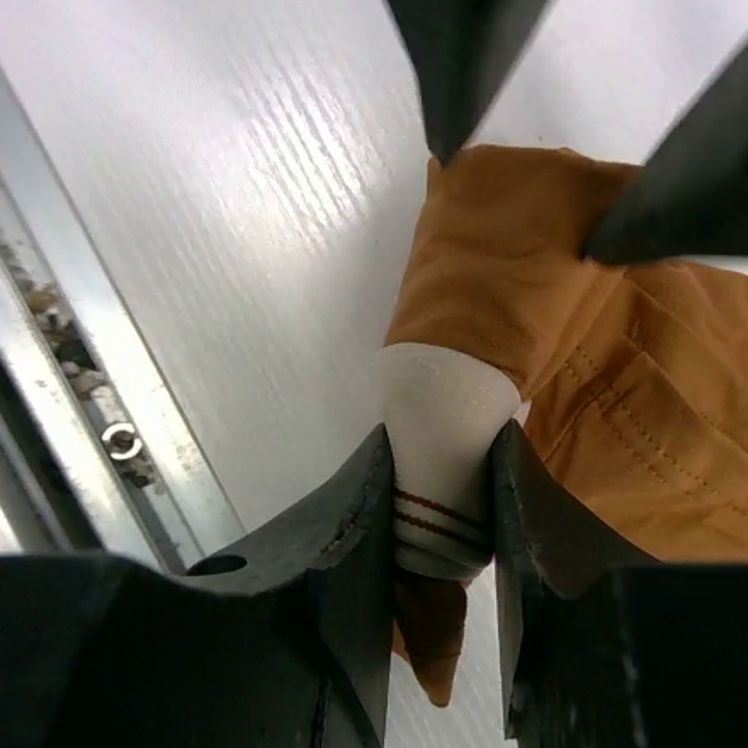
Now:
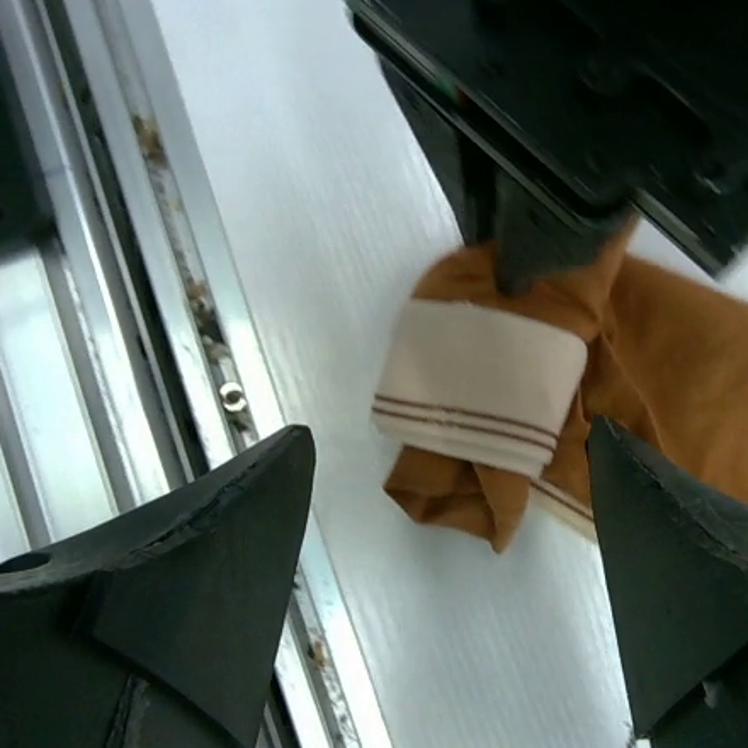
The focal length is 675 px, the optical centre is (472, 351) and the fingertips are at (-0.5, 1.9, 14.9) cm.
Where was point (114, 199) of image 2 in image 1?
out of view
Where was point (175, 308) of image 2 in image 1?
[13, 327]
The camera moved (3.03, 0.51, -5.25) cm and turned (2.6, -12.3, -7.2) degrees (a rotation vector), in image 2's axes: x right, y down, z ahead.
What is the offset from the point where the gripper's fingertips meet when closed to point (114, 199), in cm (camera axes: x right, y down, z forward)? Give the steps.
In image 1: out of view, so can't triangulate
Depth by eye ≈ 23.4 cm
Right of the camera ≈ -12.6 cm
Down from the camera ≈ -5.3 cm
From the fingertips = (right, down, depth) - fingertips = (-12.6, -5.3, 23.4) - (-0.5, 1.9, 14.9) = (-12.1, -7.2, 8.5) cm
Between the fingers? no
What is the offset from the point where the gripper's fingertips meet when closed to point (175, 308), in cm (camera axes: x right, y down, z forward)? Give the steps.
In image 1: (13, 327)
Lens distortion: small
Corrected for the turn = (13, 327) rotated by (-2.6, 12.3, 7.2) degrees = (205, 316)
Shift in x = 205 - 175 = 30 px
Pixels from centre = 205 - 472 = -267 px
Depth = (focal length × move right - pixels from centre × move ahead) / shift = (675 × 3.03 - (-267) × (-5.25)) / 30 = (2045.25 - 1401.75) / 30 = 643.5 / 30 = 21.4 cm
Right of the camera = (x - centre x) × depth / focal length = (175 - 472) × 21.4 / 675 = -9.4 cm
Down from the camera = (y - centre y) × depth / focal length = (308 - 351) × 21.4 / 675 = -1.4 cm
From the fingertips = (right, down, depth) - fingertips = (-9.4, -1.4, 21.4) - (-0.5, 1.9, 14.9) = (-8.9, -3.3, 6.5) cm
Between the fingers? no
